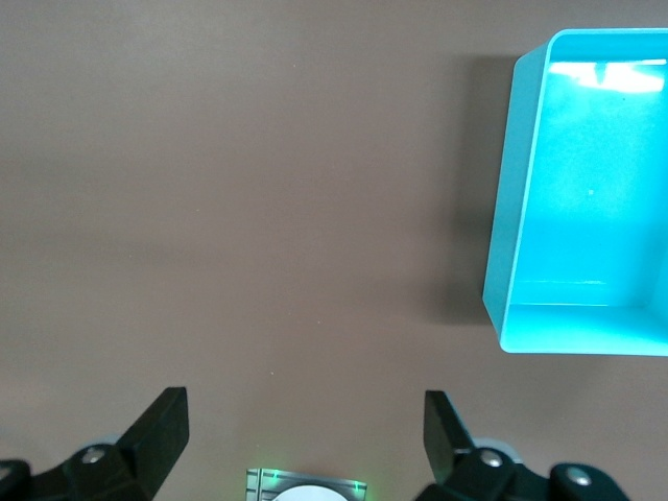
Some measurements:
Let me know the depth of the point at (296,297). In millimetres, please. Approximately 546 millimetres.
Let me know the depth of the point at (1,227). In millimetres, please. Approximately 529 millimetres.
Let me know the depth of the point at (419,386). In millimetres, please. Approximately 587 millimetres.
